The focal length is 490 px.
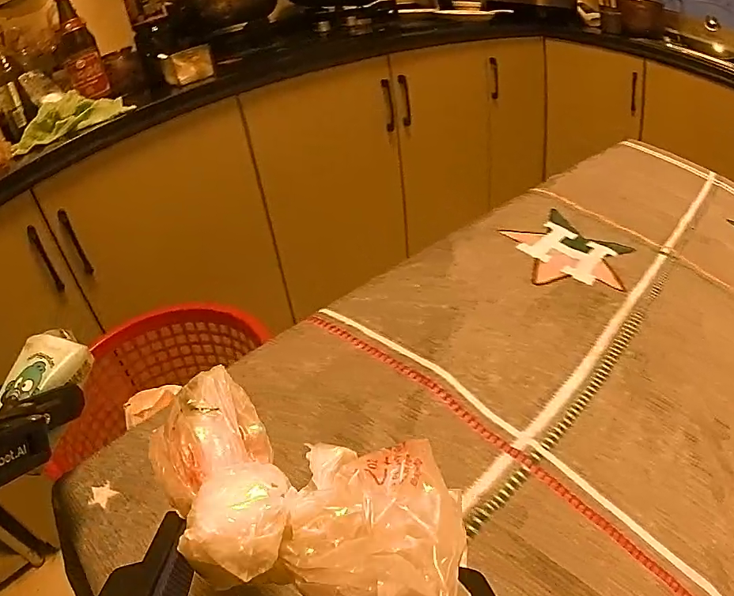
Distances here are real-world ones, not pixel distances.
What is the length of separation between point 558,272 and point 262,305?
78.7 cm

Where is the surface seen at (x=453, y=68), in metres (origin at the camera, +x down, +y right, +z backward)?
(-0.596, 0.235, -1.146)

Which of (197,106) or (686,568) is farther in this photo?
(197,106)

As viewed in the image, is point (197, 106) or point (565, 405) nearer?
point (565, 405)

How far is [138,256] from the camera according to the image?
2.547 feet

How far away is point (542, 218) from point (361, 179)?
29.53 inches

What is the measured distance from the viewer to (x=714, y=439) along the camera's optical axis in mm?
200

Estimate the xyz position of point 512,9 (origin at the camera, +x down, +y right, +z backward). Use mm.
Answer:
(-966, 499, -1357)

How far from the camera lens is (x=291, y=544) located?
0.273 feet

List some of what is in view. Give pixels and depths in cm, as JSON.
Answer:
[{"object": "tabletop", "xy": [698, 405], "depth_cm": 21.8}]

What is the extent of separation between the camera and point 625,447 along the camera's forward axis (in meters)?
0.202

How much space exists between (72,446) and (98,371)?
0.249 feet

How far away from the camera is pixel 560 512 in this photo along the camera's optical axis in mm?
178

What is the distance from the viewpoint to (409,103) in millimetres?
1087

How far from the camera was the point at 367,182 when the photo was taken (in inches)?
43.07

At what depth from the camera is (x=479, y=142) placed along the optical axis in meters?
1.331

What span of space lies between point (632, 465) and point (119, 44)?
4.079 ft

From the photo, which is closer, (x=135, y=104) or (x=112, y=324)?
(x=135, y=104)
